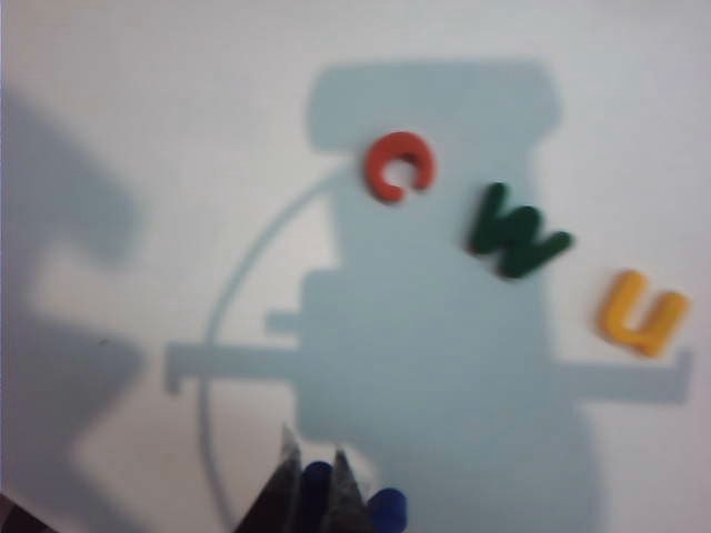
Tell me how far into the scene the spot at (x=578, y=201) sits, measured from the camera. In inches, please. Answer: 6.7
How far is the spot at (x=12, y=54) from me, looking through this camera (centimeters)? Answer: 18.9
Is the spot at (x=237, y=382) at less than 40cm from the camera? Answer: Yep.
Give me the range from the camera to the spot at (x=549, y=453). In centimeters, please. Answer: 17.9
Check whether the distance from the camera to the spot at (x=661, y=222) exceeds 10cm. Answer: Yep.
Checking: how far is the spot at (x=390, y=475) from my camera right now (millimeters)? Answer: 187
